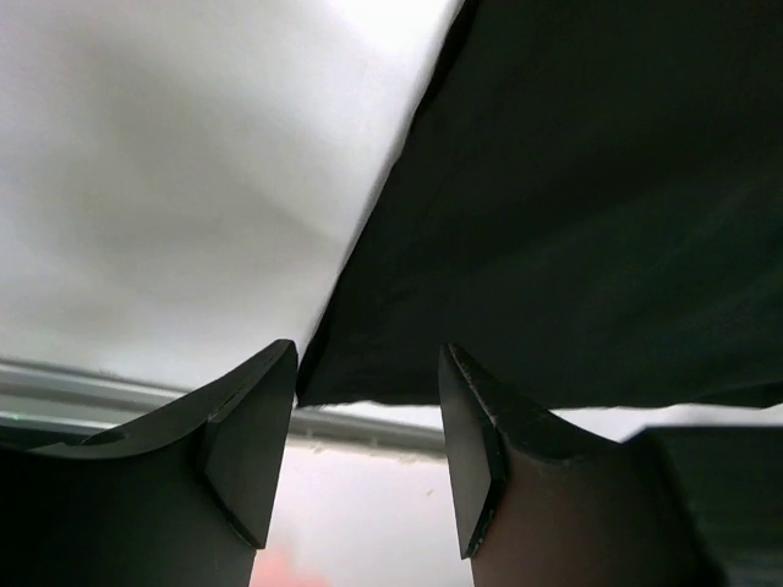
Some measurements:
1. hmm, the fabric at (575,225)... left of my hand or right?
Right, I think.
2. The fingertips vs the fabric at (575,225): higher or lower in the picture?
The fingertips are lower in the picture.
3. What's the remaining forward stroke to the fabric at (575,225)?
Looks like 3.4 in.
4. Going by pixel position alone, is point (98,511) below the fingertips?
Yes.
